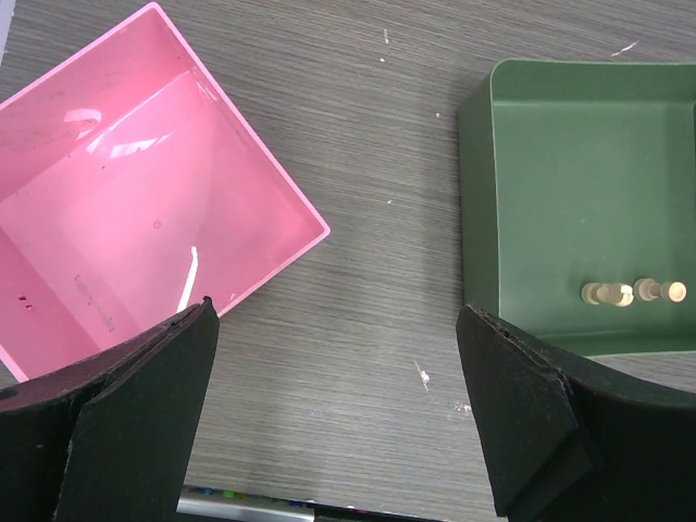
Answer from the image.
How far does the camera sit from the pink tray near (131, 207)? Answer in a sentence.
In camera coordinates, the pink tray near (131, 207) has a depth of 27.9 cm.
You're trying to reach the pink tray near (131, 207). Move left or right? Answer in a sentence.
Compared with the jaws, the pink tray near (131, 207) is off to the left.
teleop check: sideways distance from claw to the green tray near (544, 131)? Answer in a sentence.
The left/right gap between the gripper fingers and the green tray near (544, 131) measures 14.9 cm to the right.
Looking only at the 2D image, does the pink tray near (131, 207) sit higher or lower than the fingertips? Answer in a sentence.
In the 2D image, the pink tray near (131, 207) appears higher than the fingertips.
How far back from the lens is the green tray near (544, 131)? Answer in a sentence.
In camera coordinates, the green tray near (544, 131) has a depth of 31.3 cm.
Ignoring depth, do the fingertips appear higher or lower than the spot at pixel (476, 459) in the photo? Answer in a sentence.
In the photo, the fingertips appear higher than the spot at pixel (476, 459).
